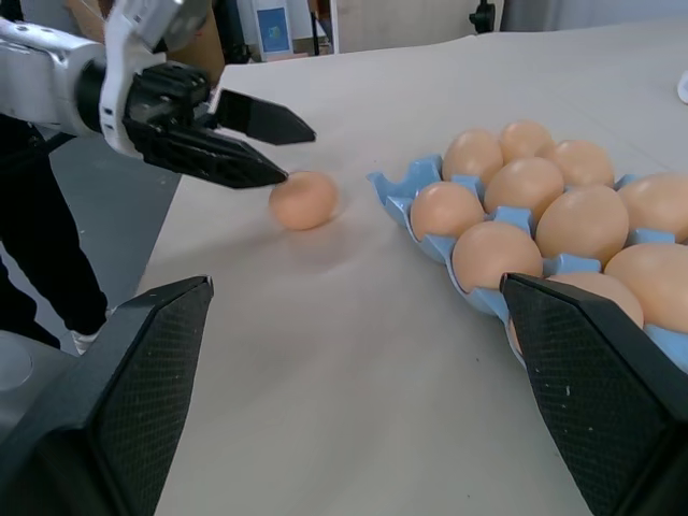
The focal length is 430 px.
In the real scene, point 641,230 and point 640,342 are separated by 18.8 centimeters, point to point.
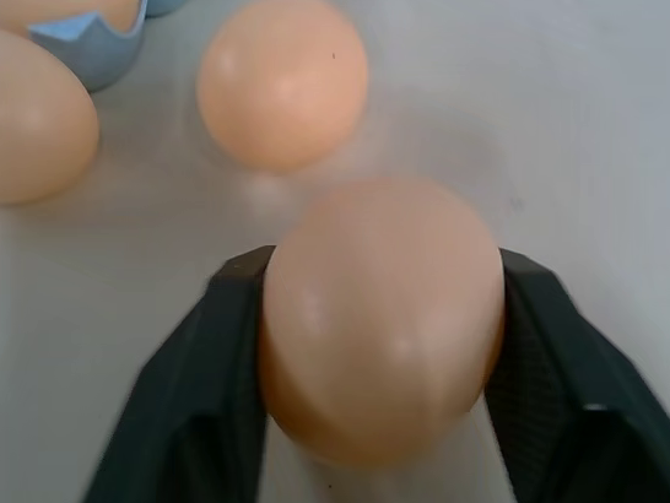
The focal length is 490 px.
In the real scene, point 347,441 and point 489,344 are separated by 2.5 centimeters, point to point.
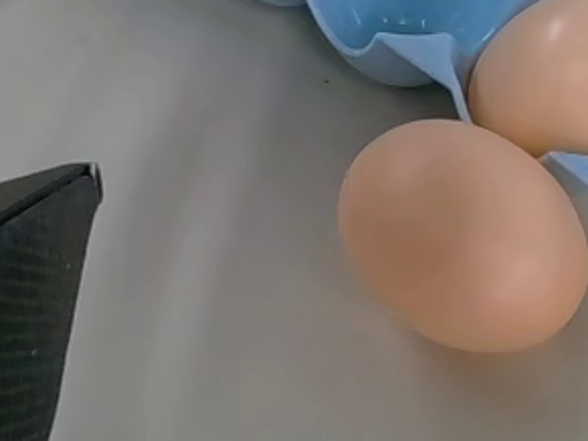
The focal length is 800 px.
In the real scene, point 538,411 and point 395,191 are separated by 4.9 centimeters, point to point.
